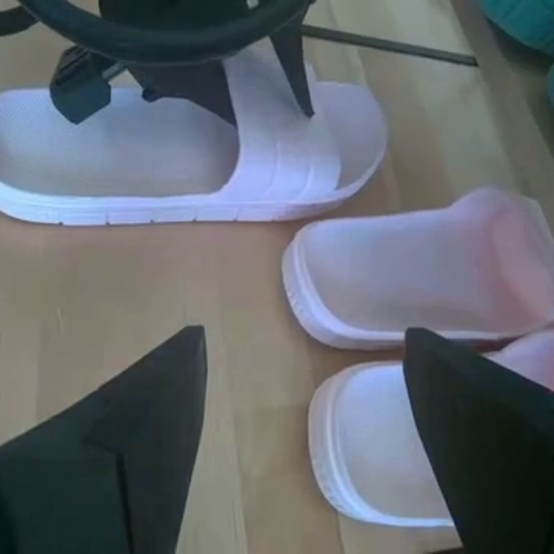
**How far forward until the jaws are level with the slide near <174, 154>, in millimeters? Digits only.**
226

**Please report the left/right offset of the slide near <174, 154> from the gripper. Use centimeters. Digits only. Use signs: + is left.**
+5.9

